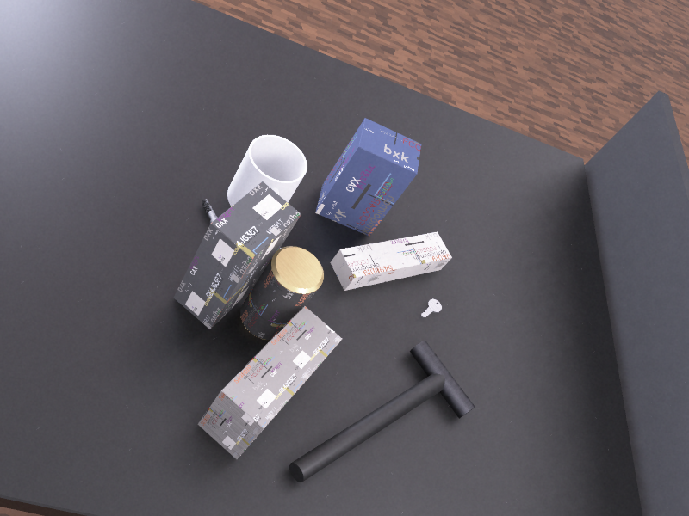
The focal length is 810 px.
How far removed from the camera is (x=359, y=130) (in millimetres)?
1107

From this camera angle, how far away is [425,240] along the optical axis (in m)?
1.19

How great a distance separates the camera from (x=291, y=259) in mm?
948

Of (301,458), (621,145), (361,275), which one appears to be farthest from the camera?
(621,145)

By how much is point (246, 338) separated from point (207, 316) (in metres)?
0.06

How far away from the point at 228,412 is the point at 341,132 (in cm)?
58.0

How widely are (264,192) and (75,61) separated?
16.12 inches

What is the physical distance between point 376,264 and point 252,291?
0.684 feet

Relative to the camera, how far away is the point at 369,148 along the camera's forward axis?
1.07 m

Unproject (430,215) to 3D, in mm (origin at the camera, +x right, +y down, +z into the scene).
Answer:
(135, -67, 1276)

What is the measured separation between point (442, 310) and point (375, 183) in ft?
0.70

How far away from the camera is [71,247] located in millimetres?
977

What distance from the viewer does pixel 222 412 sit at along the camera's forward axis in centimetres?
87.3

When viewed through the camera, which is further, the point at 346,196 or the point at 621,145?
the point at 621,145

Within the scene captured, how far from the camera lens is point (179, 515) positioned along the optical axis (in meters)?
0.85

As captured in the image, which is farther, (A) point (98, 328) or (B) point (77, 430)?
(A) point (98, 328)

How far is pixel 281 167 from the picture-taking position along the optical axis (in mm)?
1134

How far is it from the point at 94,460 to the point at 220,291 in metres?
0.23

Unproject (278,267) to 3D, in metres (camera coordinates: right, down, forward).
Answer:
(-0.076, 0.010, 0.934)

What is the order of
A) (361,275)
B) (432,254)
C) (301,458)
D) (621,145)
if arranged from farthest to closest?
(621,145)
(432,254)
(361,275)
(301,458)

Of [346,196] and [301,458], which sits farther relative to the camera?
[346,196]

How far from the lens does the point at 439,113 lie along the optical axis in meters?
1.44

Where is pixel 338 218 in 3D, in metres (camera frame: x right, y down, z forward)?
(-0.008, -0.058, 1.175)
